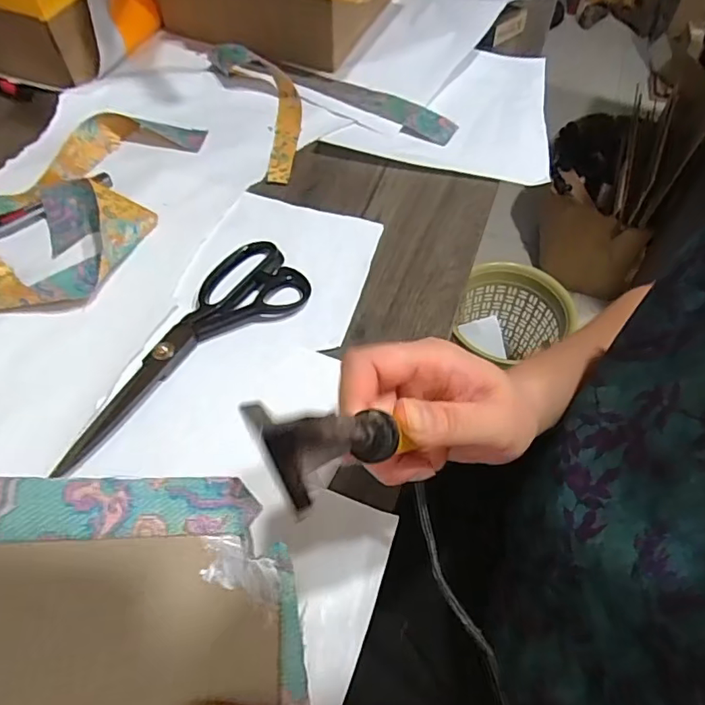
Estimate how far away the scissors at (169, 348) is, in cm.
39.7
